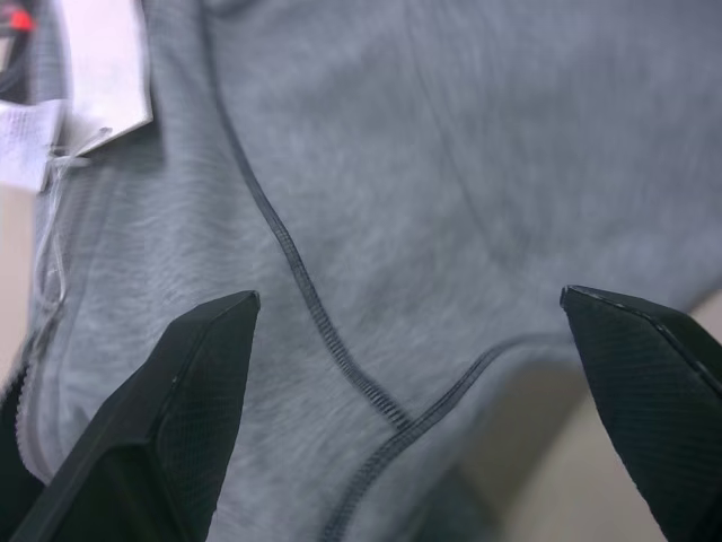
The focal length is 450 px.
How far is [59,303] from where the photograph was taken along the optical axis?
184 mm

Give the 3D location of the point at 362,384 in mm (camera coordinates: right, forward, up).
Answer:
(0, 148, -37)

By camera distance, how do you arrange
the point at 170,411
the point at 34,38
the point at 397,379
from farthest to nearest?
the point at 34,38 > the point at 397,379 > the point at 170,411

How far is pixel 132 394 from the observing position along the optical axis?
0.062 meters

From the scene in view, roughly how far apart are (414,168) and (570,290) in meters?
0.087

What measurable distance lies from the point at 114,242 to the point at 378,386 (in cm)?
12.4

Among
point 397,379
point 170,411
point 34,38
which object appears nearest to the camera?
point 170,411

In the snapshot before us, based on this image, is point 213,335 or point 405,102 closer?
point 213,335

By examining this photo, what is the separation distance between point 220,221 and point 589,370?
0.447 feet

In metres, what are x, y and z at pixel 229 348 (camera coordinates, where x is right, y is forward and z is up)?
(-0.025, 0.084, -0.014)

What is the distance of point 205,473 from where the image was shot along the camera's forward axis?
7.1 centimetres

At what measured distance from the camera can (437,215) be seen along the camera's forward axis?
0.561ft

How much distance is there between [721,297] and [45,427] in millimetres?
243

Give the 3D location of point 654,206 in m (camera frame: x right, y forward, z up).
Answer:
(0.100, 0.150, 0.023)

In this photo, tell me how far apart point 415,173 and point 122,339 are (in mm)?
131

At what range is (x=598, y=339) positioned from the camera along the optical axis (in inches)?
3.44

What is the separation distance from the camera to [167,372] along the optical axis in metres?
0.065

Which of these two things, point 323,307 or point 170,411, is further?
point 323,307

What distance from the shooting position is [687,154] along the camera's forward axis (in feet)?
0.477

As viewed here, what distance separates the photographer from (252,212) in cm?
17.2

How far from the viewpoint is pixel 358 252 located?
0.543ft

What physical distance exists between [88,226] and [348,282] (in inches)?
4.54

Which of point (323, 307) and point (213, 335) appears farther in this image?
point (323, 307)
